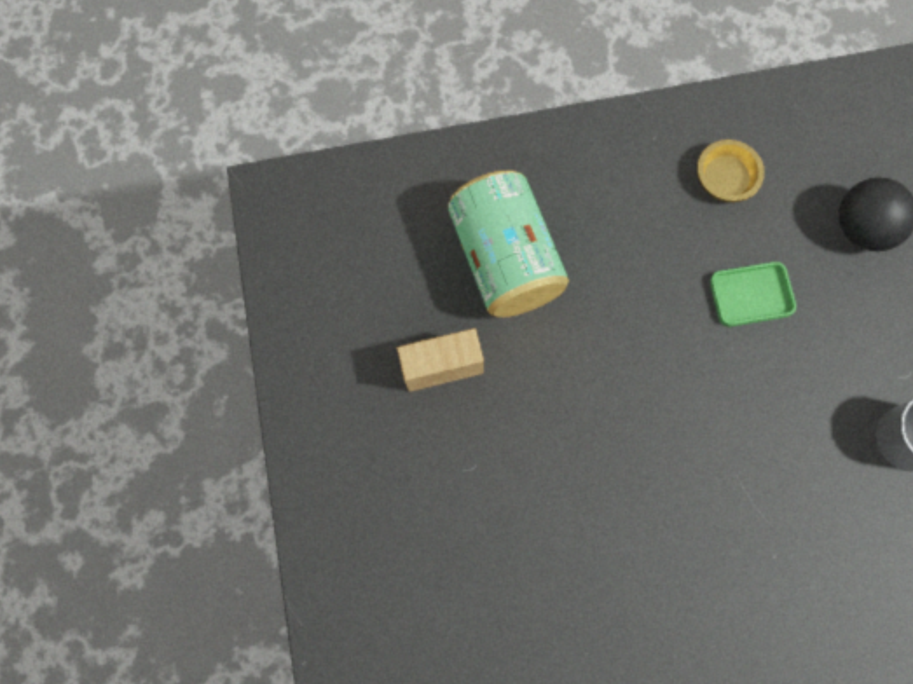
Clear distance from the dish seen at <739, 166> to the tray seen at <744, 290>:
6.2 cm
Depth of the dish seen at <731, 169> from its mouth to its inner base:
1.5 cm
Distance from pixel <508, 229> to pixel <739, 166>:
24.7 cm
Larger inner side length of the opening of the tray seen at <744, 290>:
6.5 cm
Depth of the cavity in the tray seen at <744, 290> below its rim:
0.8 cm
